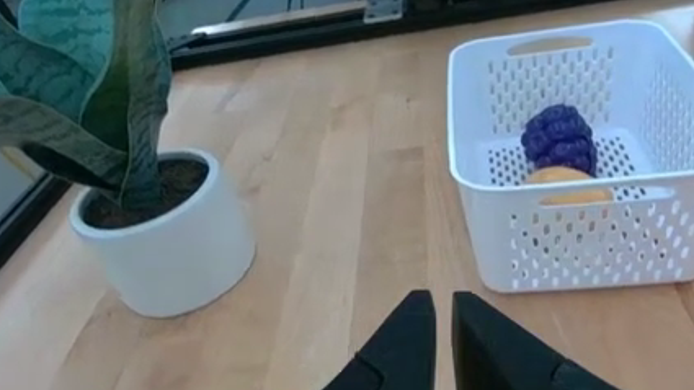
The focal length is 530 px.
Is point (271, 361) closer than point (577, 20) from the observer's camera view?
Yes

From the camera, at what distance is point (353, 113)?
0.542 metres

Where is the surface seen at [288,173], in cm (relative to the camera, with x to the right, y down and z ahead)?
(-5.0, -1.8, 47.5)

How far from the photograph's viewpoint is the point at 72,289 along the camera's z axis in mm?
408

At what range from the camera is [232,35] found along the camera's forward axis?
77.3 centimetres

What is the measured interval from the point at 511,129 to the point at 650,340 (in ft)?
0.706

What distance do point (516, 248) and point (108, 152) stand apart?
0.229m

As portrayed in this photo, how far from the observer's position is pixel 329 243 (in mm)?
383

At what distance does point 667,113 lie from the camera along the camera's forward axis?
0.340m

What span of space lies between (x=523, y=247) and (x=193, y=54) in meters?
0.600

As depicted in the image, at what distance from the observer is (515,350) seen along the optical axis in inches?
2.95

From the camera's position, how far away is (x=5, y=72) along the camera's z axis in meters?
0.289

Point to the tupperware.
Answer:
(601, 149)

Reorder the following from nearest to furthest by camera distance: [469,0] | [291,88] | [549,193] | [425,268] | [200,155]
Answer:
[549,193], [425,268], [200,155], [291,88], [469,0]

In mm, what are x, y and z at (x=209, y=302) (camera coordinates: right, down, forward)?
(-91, 72, 360)

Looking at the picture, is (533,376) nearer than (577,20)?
Yes

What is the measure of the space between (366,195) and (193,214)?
142mm

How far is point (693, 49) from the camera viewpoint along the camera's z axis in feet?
1.626
